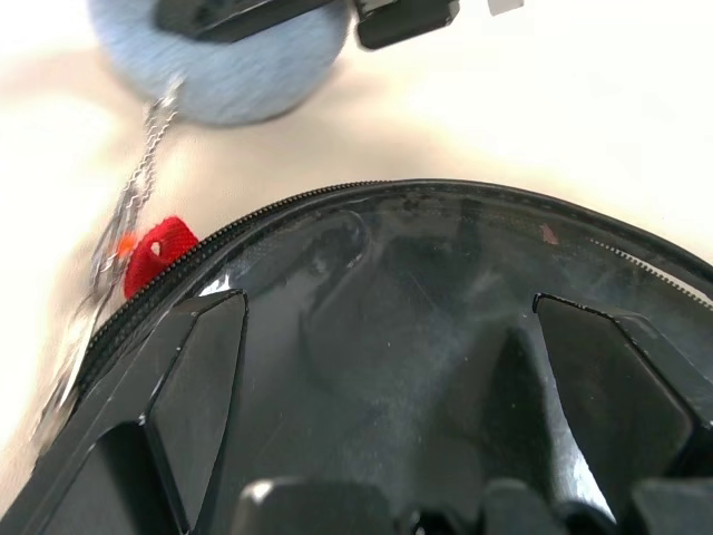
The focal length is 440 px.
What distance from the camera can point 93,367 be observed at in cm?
9.1

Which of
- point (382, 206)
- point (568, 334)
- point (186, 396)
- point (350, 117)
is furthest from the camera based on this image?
point (350, 117)

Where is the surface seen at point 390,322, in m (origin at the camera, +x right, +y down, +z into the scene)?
(0.009, 0.014, 0.112)

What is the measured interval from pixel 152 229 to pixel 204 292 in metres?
0.043

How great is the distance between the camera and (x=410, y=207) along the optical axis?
0.434ft

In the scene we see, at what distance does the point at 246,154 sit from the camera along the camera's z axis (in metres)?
0.157

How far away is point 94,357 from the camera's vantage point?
0.092 metres

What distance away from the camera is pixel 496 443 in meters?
0.097

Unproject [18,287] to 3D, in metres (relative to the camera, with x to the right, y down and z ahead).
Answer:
(-0.092, 0.005, 0.119)

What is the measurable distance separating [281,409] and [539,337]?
6.6 cm

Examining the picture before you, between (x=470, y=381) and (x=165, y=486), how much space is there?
6.9cm

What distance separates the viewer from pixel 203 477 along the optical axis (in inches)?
2.90

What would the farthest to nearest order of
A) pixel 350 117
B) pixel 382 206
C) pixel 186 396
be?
pixel 350 117 > pixel 382 206 > pixel 186 396

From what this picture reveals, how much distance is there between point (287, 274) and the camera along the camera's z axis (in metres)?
0.115

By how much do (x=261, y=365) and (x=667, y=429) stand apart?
0.078m

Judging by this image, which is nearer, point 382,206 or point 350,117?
point 382,206

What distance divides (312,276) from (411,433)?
1.80 inches

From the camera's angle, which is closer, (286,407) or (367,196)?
(286,407)

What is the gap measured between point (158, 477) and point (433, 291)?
0.259 ft

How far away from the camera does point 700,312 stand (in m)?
0.120

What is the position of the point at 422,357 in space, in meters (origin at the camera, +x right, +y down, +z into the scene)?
(0.016, 0.022, 0.107)

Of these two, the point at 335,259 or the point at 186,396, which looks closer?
the point at 186,396

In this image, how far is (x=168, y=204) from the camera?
0.460 feet
